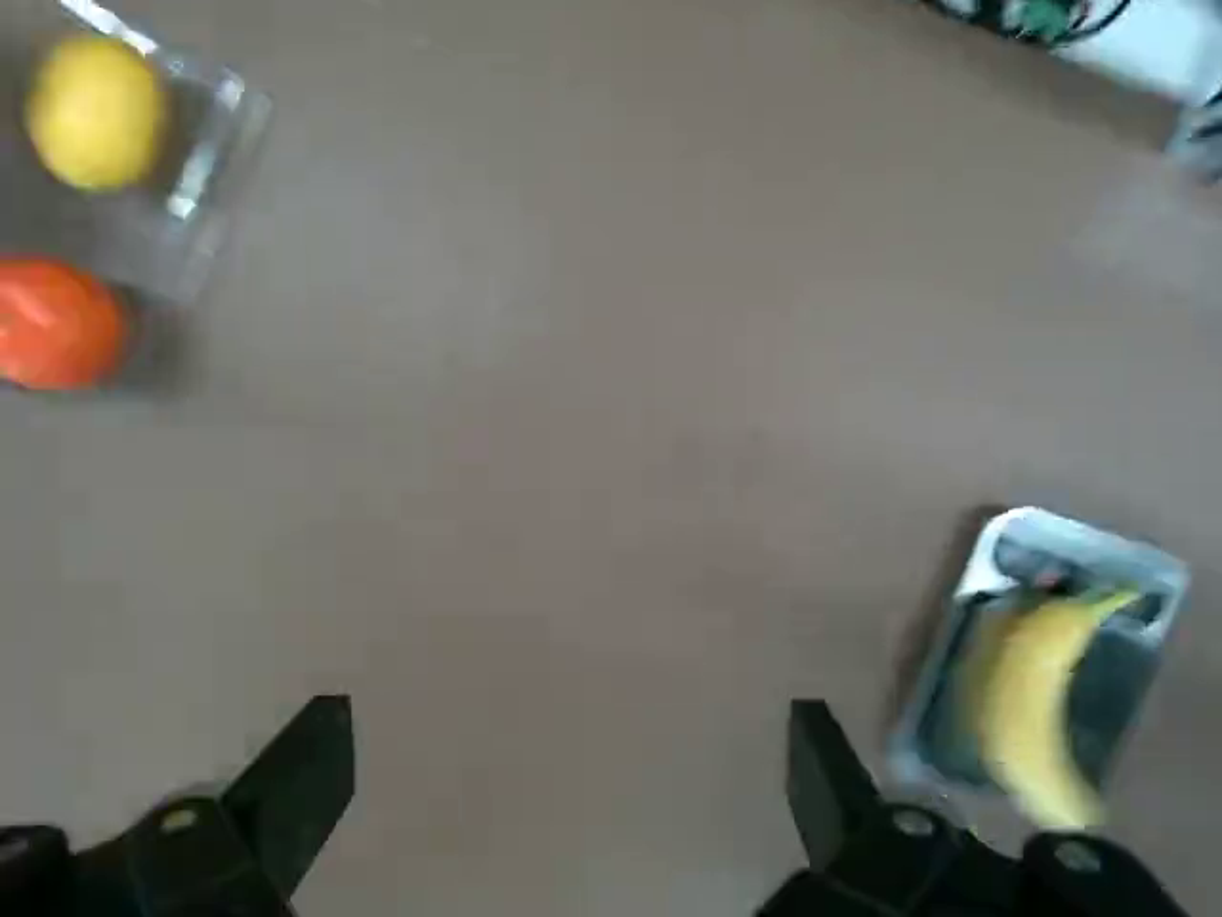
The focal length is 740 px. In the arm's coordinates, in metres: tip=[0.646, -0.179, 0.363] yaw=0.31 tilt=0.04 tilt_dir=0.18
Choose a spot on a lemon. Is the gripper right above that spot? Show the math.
Lemon: at (100, 104)
Going straight down, the gripper lands at: (590, 472)
Gap right in the picture ≈ -0.264 m
Gap up in the picture ≈ 0.218 m
Picture right, in the arm's axes = (cos(yaw), sin(yaw)) = (cos(0.31), sin(0.31)) = (0.952, 0.305)
Picture up, in the arm's axes = (-sin(yaw), cos(yaw)) = (-0.305, 0.952)
Move = gap right × picture right + gap up × picture up = -0.264 × (0.952, 0.305) + 0.218 × (-0.305, 0.952) = (-0.318, 0.127) m
Target = tip + move = (0.646, -0.179) + (-0.318, 0.127) = (0.328, -0.052) m
Length of the move = √((-0.318)² + 0.127²) = 0.342 m
Lined up (within 0.02 m)? 0.342 ≥ 0.02, so no
